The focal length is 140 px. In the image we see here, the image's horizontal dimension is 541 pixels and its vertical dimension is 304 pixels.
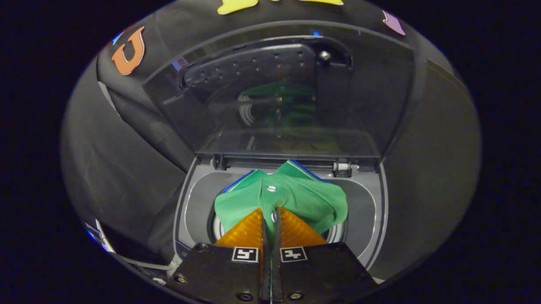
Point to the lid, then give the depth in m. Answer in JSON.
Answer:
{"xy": [286, 88], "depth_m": 0.141}

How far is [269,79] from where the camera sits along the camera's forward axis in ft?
0.440

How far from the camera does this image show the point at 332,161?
21.4 centimetres

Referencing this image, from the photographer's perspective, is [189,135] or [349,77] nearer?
[349,77]

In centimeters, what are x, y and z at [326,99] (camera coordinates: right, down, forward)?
(6.3, -6.9, 14.2)

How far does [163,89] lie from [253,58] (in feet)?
0.510

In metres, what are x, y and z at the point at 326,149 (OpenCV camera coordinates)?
(0.085, -0.005, 0.205)

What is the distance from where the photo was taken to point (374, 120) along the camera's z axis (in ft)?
0.477

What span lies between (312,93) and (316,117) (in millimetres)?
37

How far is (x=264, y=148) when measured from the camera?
0.754ft

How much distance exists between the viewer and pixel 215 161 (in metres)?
0.266

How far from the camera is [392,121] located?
13.5cm

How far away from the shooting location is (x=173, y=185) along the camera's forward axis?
881 mm

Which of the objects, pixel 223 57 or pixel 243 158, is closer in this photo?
pixel 223 57

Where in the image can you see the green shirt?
[291, 199]

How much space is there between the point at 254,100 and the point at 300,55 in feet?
0.274

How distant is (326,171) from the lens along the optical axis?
21.8 centimetres

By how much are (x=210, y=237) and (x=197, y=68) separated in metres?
0.343

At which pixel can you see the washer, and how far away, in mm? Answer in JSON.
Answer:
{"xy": [375, 221], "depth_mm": 138}

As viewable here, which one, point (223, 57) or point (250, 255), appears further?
point (223, 57)
